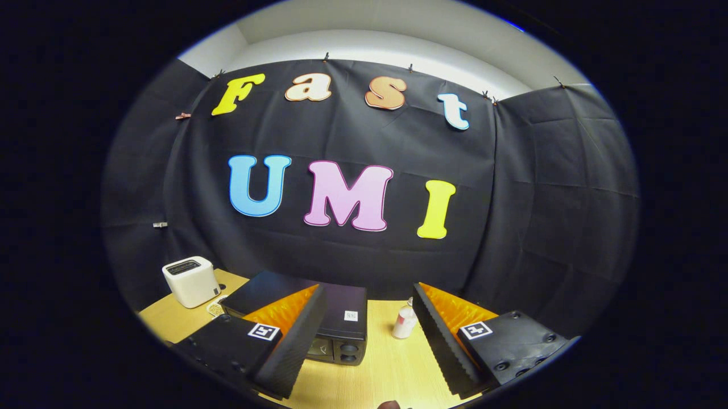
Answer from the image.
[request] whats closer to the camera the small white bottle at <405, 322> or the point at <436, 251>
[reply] the small white bottle at <405, 322>
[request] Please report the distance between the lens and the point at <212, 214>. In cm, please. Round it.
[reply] approximately 68 cm
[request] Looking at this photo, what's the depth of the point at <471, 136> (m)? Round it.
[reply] approximately 0.86 m
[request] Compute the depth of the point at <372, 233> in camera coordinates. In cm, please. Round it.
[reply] approximately 80 cm
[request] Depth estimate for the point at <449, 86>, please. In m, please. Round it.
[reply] approximately 0.83 m
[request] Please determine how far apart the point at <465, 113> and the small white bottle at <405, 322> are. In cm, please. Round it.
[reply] approximately 121 cm
